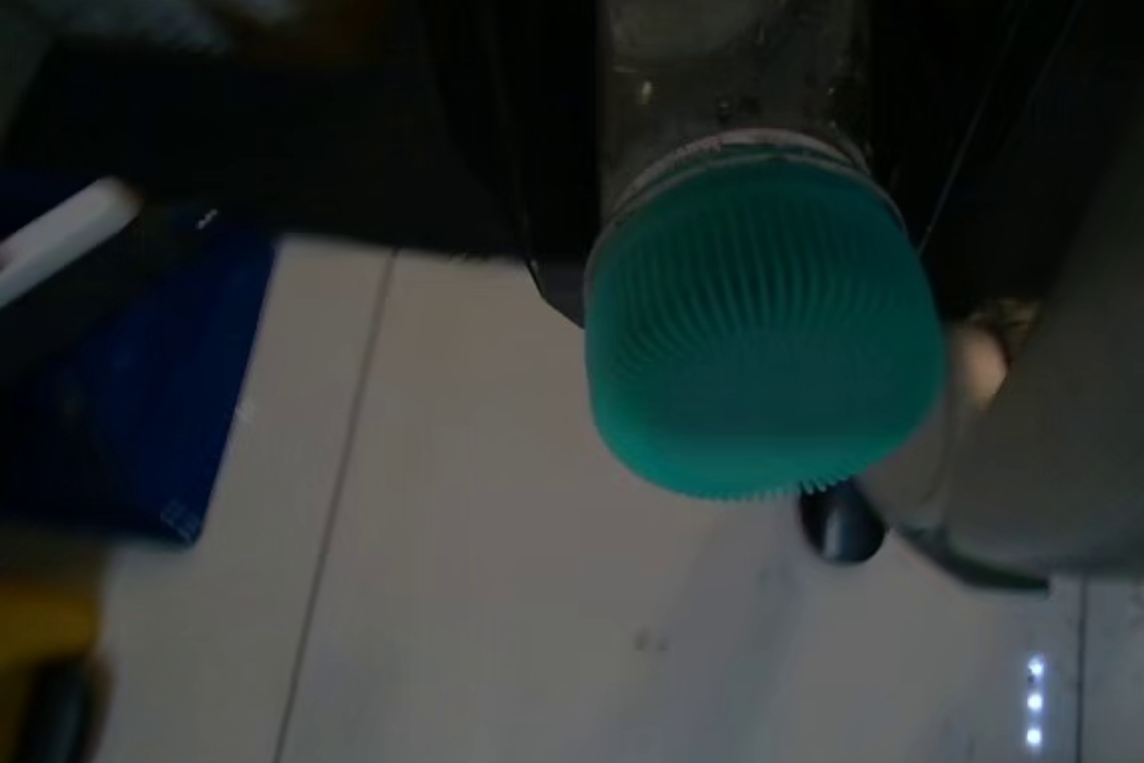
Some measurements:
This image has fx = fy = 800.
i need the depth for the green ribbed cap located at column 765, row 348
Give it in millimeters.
Estimated at 62 millimeters.
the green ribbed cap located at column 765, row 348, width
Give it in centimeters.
Around 2.9 centimeters across.
